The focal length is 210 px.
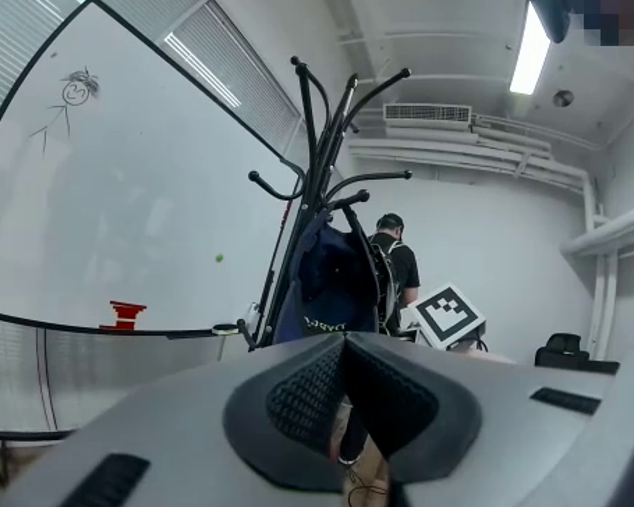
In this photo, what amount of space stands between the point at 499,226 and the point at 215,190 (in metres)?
2.546

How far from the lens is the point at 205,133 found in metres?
0.648

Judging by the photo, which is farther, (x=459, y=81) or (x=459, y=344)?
(x=459, y=81)

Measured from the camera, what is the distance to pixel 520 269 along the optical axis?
5.174 feet

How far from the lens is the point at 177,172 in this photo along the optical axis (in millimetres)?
616

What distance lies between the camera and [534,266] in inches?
59.15

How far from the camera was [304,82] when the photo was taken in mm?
260

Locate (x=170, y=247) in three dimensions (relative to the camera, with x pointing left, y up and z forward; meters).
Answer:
(0.501, 0.012, 0.663)

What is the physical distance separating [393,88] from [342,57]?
669 mm

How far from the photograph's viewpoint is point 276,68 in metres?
1.151

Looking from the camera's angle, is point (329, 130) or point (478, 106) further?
point (478, 106)

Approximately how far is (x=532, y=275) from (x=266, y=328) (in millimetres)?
2528

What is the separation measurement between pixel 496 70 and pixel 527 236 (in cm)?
172.7

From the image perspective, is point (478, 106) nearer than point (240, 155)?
No

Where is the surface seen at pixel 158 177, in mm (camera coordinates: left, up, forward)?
(511, 224, 573)

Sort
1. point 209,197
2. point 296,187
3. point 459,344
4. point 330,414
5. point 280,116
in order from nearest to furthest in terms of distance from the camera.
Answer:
point 330,414
point 459,344
point 209,197
point 296,187
point 280,116

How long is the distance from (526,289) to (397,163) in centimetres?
208.0

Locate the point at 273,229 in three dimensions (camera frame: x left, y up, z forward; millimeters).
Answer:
(220, 121, 1060)

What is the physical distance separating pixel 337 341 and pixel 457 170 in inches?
109.54

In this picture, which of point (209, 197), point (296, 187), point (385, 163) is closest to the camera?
point (209, 197)

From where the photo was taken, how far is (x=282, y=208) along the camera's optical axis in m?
1.076

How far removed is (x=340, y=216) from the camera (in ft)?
8.486

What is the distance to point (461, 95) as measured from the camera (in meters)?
1.509
